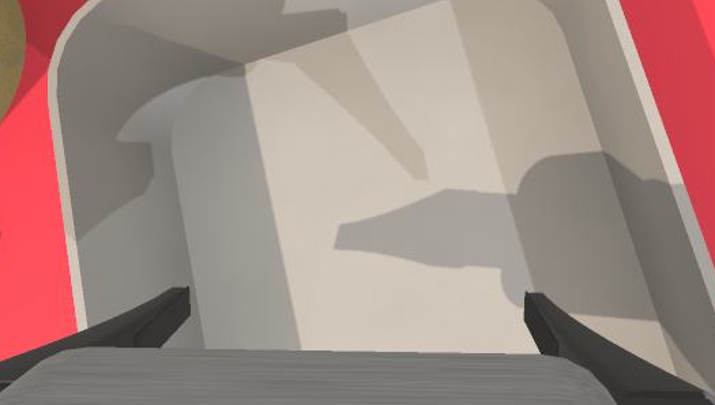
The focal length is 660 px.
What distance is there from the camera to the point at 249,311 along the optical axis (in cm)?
20.3

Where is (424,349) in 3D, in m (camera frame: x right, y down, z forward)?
(0.019, 0.042, 0.188)

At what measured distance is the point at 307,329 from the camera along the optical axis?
197 mm

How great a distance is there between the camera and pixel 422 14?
0.207 meters

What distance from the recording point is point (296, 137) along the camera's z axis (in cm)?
21.0

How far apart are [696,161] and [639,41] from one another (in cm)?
4.0

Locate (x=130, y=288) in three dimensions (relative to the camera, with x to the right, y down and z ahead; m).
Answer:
(-0.059, 0.022, 0.174)

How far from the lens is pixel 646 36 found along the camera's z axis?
192mm

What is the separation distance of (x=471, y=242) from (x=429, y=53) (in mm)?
61

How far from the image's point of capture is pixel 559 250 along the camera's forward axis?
184 mm

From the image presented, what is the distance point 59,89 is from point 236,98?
61 mm

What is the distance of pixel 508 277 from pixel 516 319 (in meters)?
0.012

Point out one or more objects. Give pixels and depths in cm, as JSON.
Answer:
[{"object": "bin", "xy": [396, 150], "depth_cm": 20.1}]

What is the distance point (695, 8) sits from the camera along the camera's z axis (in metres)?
0.190

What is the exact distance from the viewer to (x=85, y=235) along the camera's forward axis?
0.531ft
